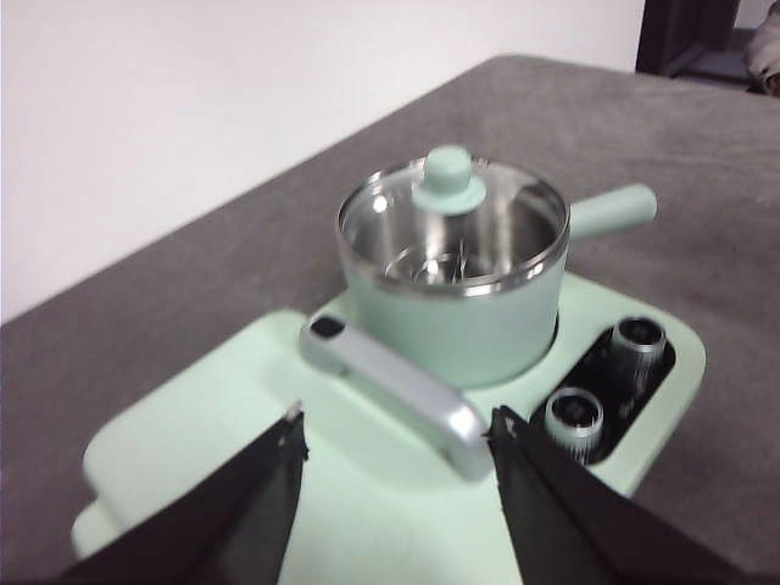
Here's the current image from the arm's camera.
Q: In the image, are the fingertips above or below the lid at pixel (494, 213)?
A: below
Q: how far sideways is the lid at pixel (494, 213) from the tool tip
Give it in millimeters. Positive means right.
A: 74
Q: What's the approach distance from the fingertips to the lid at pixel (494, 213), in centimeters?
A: 32.9
